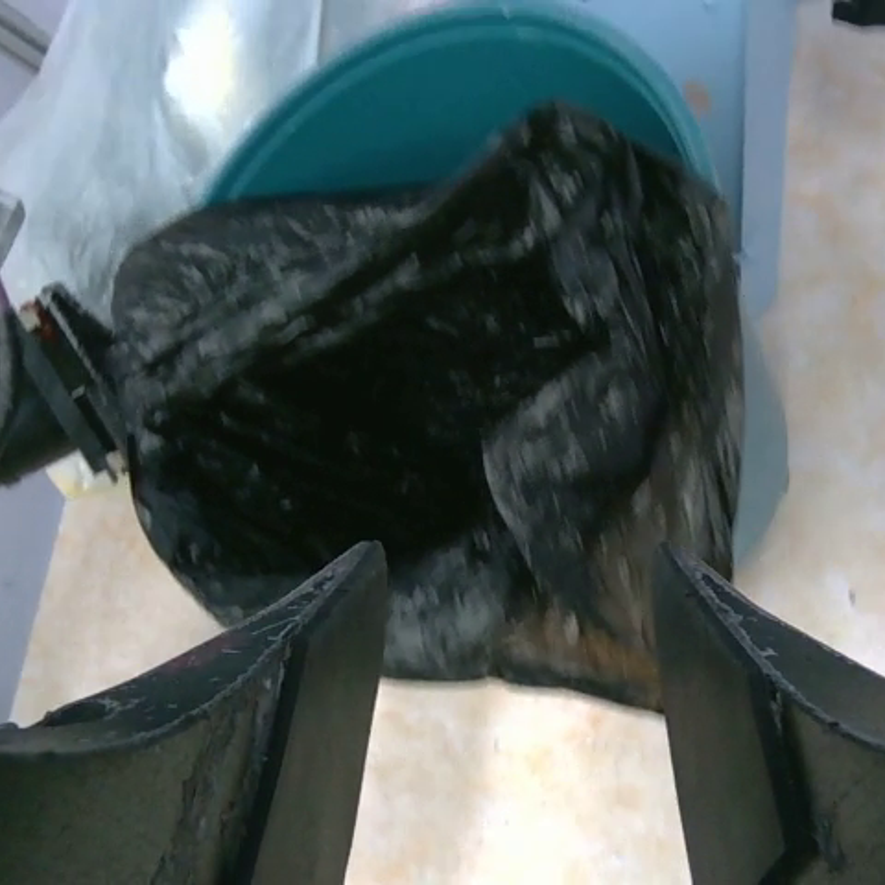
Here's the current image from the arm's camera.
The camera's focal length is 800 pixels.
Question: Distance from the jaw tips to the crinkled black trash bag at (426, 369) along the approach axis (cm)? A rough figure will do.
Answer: 14 centimetres

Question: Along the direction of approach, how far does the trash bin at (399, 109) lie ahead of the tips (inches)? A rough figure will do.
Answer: 10 inches

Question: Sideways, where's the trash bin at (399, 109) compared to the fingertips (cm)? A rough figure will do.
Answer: left 6 centimetres

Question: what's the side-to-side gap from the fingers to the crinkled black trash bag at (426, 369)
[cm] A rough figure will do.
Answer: left 4 centimetres

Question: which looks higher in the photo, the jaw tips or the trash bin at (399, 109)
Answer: the trash bin at (399, 109)

